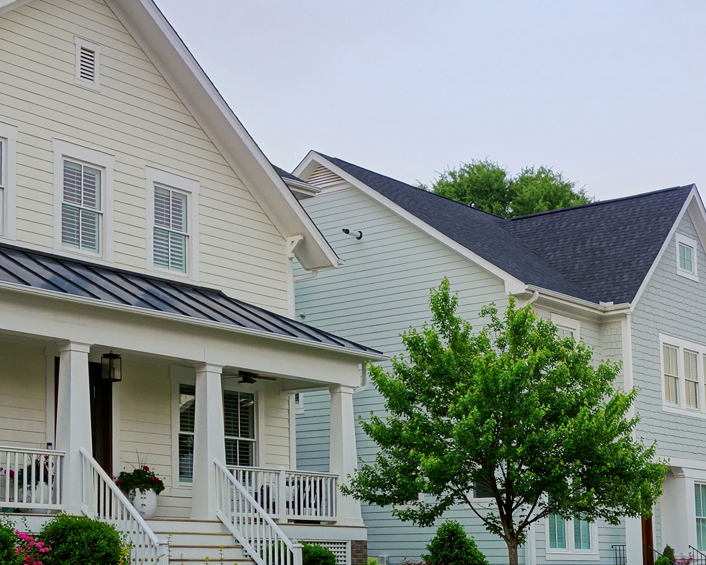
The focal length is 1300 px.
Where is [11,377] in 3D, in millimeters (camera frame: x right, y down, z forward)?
(-5002, 1396, 19222)

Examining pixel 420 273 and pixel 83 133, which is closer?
pixel 83 133

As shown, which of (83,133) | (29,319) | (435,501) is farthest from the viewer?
(435,501)

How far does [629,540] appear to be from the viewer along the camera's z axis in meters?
29.3

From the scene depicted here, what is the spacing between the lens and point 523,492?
1911cm

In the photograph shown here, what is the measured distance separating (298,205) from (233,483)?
21.5 feet

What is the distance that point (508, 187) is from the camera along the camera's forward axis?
5912 centimetres

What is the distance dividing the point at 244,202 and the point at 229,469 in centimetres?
610

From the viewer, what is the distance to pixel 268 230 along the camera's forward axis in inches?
955

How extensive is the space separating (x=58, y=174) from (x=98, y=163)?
928mm

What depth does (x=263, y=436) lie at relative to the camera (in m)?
23.1

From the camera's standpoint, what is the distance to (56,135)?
2073cm

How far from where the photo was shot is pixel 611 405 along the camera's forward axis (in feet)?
62.2

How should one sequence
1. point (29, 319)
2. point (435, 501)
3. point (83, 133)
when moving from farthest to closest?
point (435, 501)
point (83, 133)
point (29, 319)

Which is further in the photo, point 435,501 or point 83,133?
point 435,501

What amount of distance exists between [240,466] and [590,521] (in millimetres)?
5506

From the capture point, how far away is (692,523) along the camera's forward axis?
3122 cm

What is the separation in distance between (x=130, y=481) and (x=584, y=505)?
22.1ft

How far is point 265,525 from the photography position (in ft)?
63.3

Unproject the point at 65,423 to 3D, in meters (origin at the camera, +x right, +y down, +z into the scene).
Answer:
(-3.83, 1.87, 17.45)

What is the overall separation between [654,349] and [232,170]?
479 inches

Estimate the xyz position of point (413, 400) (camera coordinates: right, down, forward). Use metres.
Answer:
(0.92, 1.79, 19.78)
